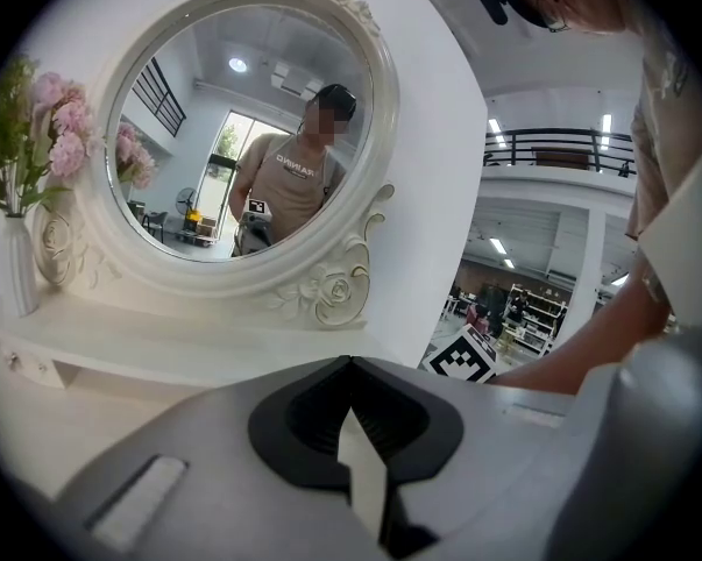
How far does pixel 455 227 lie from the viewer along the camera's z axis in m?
0.621

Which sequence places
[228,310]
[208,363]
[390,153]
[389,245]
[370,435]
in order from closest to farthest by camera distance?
[370,435] → [208,363] → [228,310] → [390,153] → [389,245]

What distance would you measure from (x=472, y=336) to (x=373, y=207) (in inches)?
10.43

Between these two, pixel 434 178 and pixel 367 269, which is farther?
pixel 434 178

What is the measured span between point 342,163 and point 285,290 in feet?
0.810

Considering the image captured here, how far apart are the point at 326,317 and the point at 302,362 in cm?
10.8

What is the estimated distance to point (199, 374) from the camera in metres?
0.155

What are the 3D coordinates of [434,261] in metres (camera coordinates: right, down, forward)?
(0.298, -0.067, 0.591)

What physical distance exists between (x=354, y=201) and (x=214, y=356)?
319mm

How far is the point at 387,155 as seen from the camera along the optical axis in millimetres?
286

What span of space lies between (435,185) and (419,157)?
0.375ft

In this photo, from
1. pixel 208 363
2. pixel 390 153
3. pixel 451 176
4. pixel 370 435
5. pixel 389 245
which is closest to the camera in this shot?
pixel 370 435

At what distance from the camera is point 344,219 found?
287mm

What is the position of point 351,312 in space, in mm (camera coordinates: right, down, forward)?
(0, 68, 371)

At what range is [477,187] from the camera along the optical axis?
2.197 feet

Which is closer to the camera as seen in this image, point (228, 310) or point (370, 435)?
point (370, 435)

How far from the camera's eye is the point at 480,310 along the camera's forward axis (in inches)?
130.43

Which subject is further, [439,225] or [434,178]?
[439,225]

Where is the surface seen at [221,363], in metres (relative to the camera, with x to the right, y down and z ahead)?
(-0.167, 0.110, 0.187)

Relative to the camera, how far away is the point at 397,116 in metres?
0.268

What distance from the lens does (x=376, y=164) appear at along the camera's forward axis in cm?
28.2

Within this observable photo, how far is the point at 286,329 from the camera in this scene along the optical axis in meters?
0.310

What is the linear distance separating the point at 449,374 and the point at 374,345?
0.656 ft
